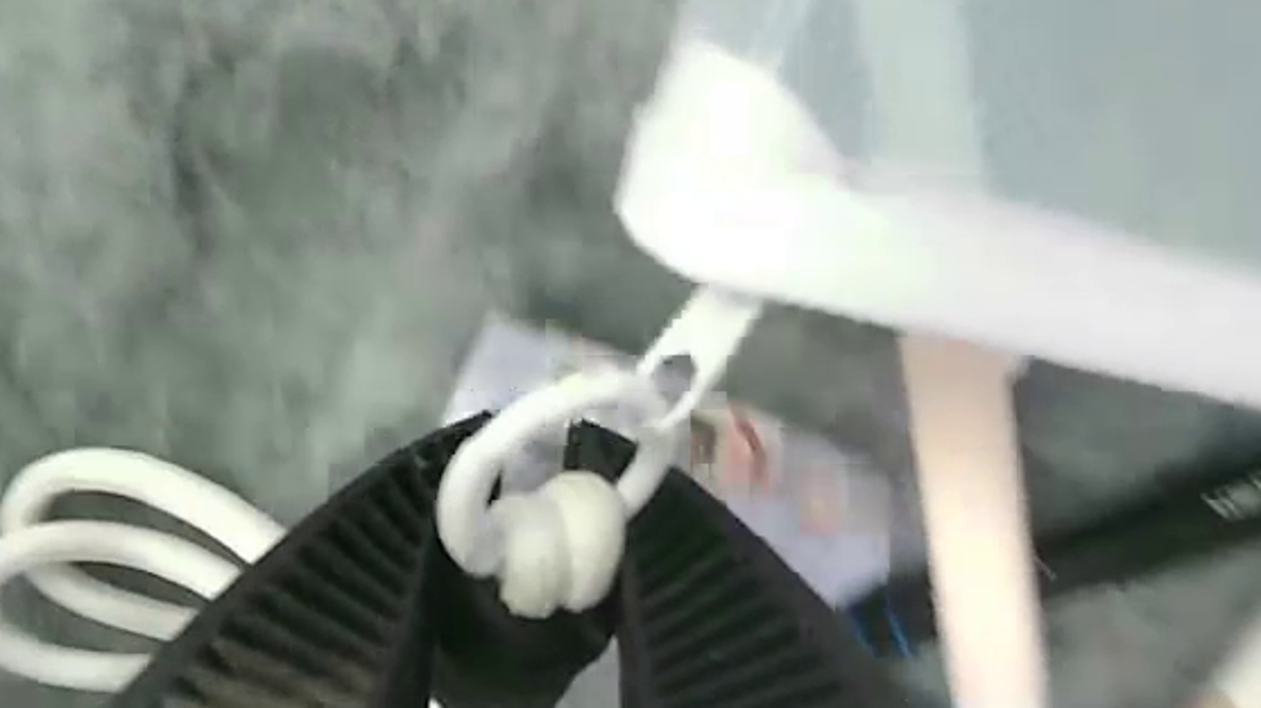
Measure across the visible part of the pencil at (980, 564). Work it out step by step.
Real size ~ 1.3 cm
Endpoints: (931, 571), (1032, 558)
Size in the image = sqrt((1032 - 931)**2 + (571 - 558)**2) = 102 px
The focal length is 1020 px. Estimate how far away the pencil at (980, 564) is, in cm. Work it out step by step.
Depth = focal length * real size / size in the image = 1020 * 1.3 / 102 = 13.0 cm
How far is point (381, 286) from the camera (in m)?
0.14
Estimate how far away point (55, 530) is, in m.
0.15
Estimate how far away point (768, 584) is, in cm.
10.0
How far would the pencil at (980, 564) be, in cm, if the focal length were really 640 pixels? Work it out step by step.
Depth = focal length * real size / size in the image = 640 * 1.3 / 102 = 8.2 cm
